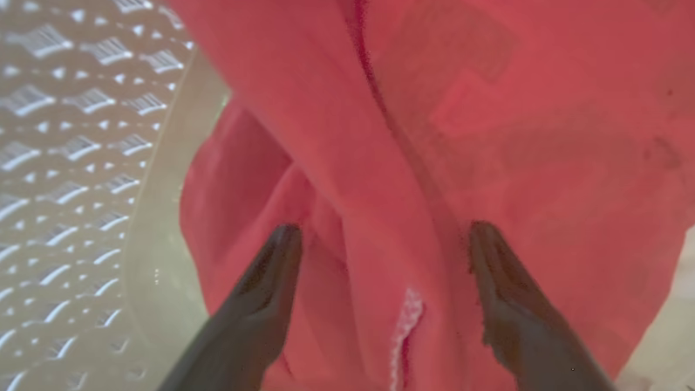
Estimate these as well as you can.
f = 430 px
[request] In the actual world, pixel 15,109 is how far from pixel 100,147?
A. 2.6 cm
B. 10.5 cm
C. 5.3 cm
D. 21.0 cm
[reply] A
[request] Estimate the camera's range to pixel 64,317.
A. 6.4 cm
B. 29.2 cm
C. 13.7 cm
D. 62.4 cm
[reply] C
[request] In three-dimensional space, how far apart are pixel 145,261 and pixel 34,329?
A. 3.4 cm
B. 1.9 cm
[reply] A
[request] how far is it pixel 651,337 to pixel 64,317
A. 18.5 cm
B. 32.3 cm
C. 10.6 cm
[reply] A
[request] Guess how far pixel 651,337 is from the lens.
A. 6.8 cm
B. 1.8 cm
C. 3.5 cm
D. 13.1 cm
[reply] D
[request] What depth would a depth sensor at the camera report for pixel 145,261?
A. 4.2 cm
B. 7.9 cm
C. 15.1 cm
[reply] C
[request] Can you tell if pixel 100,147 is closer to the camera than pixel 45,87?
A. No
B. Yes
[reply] A
